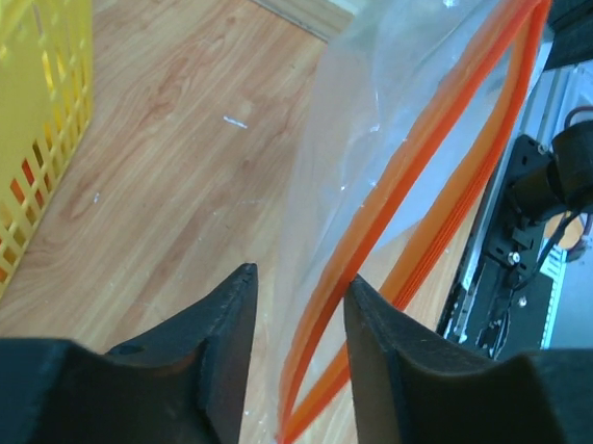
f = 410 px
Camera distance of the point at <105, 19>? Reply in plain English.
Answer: Depth: 42.2 cm.
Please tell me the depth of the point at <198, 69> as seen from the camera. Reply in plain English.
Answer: 43.7 cm or so.
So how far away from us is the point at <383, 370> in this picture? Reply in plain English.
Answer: Its depth is about 7.3 cm.
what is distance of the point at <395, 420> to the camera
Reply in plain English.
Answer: Approximately 6.3 cm.
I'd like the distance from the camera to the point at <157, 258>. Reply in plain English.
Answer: 36.3 cm or so.
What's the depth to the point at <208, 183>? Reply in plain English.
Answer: Somewhere near 40.0 cm.
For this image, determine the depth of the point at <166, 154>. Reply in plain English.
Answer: Somewhere near 39.7 cm.
